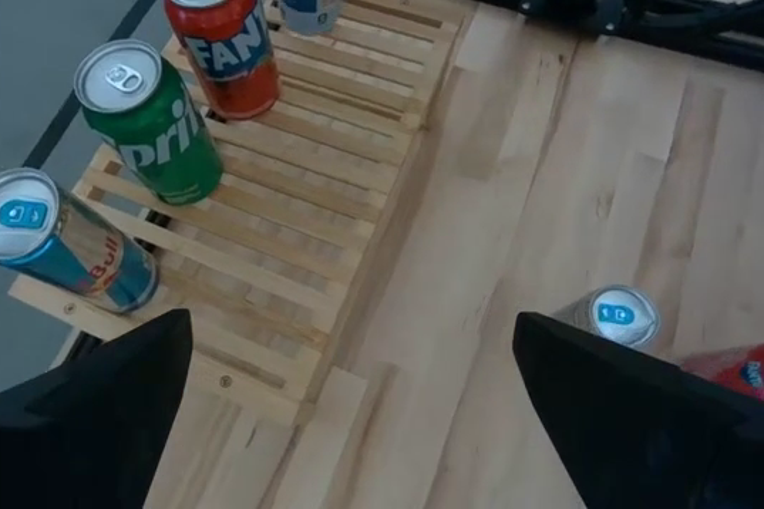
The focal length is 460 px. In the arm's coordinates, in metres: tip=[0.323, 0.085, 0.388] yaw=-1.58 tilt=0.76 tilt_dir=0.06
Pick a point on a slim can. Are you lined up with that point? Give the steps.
Slim can: pixel (33, 229)
Spot straight below the gripper: (362, 427)
Offset right in the picture ≈ -0.166 m
Offset up in the picture ≈ 0.080 m
Picture right, in the arm's axes = (cos(yaw), sin(yaw)) = (cos(-1.58), sin(-1.58)) = (-0.009, -1.000)
Picture up, in the arm's axes = (-sin(yaw), cos(yaw)) = (1.000, -0.009)
Move = offset right × picture right + offset up × picture up = -0.166 × (-0.009, -1.000) + 0.080 × (1.000, -0.009) = (0.081, 0.165) m
Goal = tip + move = (0.323, 0.085) + (0.081, 0.165) = (0.404, 0.250) m
Length of the move = √(0.081² + 0.165²) = 0.184 m
Lined up (within 0.02 m)? 0.184 ≥ 0.02, so no
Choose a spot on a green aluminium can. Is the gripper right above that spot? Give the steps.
Green aluminium can: pixel (141, 113)
Spot straight below the gripper: (362, 427)
Offset right in the picture ≈ -0.124 m
Offset up in the picture ≈ 0.161 m
Picture right, in the arm's axes = (cos(yaw), sin(yaw)) = (cos(-1.58), sin(-1.58)) = (-0.009, -1.000)
Picture up, in the arm's axes = (-sin(yaw), cos(yaw)) = (1.000, -0.009)
Move = offset right × picture right + offset up × picture up = -0.124 × (-0.009, -1.000) + 0.161 × (1.000, -0.009) = (0.162, 0.123) m
Goal = tip + move = (0.323, 0.085) + (0.162, 0.123) = (0.485, 0.208) m
Length of the move = √(0.162² + 0.123²) = 0.203 m
Lined up (within 0.02 m)? 0.203 ≥ 0.02, so no
